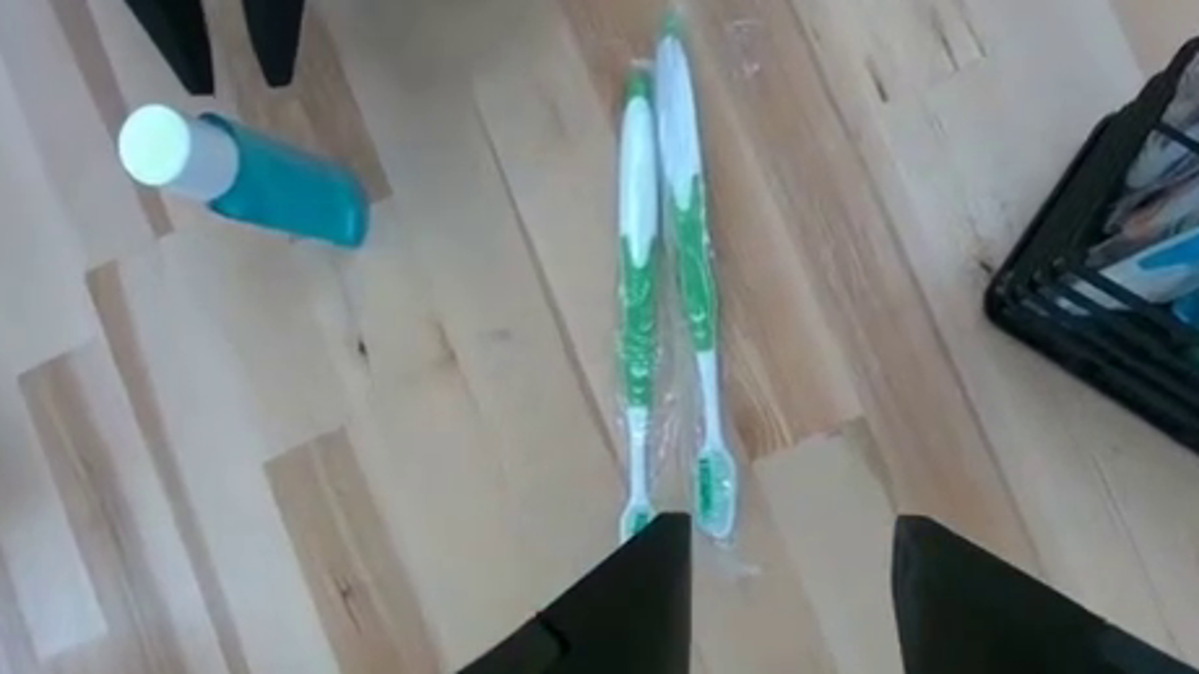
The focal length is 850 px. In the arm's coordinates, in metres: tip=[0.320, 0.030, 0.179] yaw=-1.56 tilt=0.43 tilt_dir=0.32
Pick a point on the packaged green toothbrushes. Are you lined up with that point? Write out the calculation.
Packaged green toothbrushes: at (667, 300)
Going straight down, the gripper lands at: (819, 480)
Gap right in the image ≈ -0.053 m
Gap up in the image ≈ 0.064 m
Image right, in the arm's axes = (cos(yaw), sin(yaw)) = (cos(-1.56), sin(-1.56)) = (0.011, -1.000)
Image up, in the arm's axes = (-sin(yaw), cos(yaw)) = (1.000, 0.011)
Move = gap right · image right + gap up · image up = -0.053 · (0.011, -1.000) + 0.064 · (1.000, 0.011) = (0.063, 0.054) m
Target = tip + move = (0.320, 0.030) + (0.063, 0.054) = (0.383, 0.084) m
Length of the move = √(0.063² + 0.054²) = 0.083 m
Lined up (within 0.02 m)? 0.083 ≥ 0.02, so no
